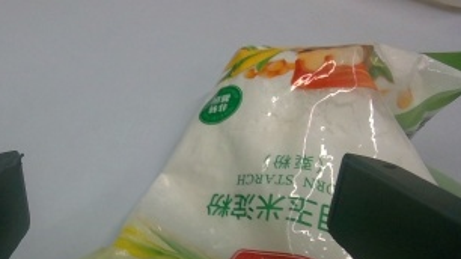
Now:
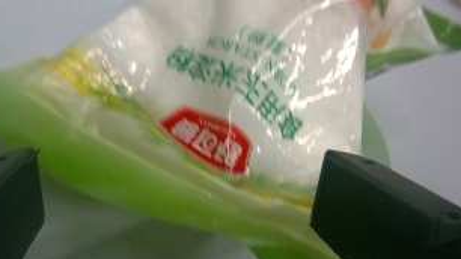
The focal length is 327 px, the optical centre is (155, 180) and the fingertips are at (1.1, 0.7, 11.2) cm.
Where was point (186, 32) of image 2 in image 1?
[214, 179]
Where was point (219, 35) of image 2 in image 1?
[247, 172]
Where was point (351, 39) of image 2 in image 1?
[374, 120]
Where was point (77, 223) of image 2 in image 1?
out of view
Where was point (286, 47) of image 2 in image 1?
[315, 159]
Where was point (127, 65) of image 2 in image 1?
[172, 223]
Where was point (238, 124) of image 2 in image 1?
[304, 253]
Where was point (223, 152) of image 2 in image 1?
out of view
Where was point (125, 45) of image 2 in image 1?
[165, 207]
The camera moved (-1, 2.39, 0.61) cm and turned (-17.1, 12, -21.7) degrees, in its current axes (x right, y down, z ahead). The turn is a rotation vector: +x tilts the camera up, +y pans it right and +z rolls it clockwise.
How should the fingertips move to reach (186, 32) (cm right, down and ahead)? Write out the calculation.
In image 1: (214, 179)
Lens distortion: small
Without the rotation = (214, 179) rotated by (17.1, -12, 21.7) degrees = (162, 91)
Disparity in y = 91 − 32 = 59 px
Pixels from centre = 91 − 180 = -89 px
Depth = (focal length × move down − pixels from centre × move ahead) / disparity = (327 × 2.39 − (-89) × 0.61) / 59 = (781.53 − (-54.29)) / 59 = 835.82 / 59 = 14.2 cm
Right of the camera = (x − centre x) × depth / focal length = (186 − 155) × 14.2 / 327 = 1.3 cm
Down from the camera = (y − centre y) × depth / focal length = (32 − 180) × 14.2 / 327 = -6.4 cm
Offset = (right, down, depth) − fingertips = (1.3, -6.4, 14.2) − (1.1, 0.7, 11.2) = (0.2, -7.1, 3.0) cm
If I closed now, would that point be between the fingertips? no
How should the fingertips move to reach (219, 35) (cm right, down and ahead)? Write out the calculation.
In image 1: (247, 172)
Lens distortion: small
Without the rotation = (247, 172) rotated by (17.1, -12, 21.7) degrees = (194, 98)
Disparity in y = 98 − 35 = 63 px
Pixels from centre = 98 − 180 = -82 px
Depth = (focal length × move down − pixels from centre × move ahead) / disparity = (327 × 2.39 − (-82) × 0.61) / 63 = (781.53 − (-50.02)) / 63 = 831.55 / 63 = 13.2 cm
Right of the camera = (x − centre x) × depth / focal length = (219 − 155) × 13.2 / 327 = 2.6 cm
Down from the camera = (y − centre y) × depth / focal length = (35 − 180) × 13.2 / 327 = -5.9 cm
Offset = (right, down, depth) − fingertips = (2.6, -5.9, 13.2) − (1.1, 0.7, 11.2) = (1.5, -6.6, 2.0) cm
If I closed now, would that point be between the fingertips? no
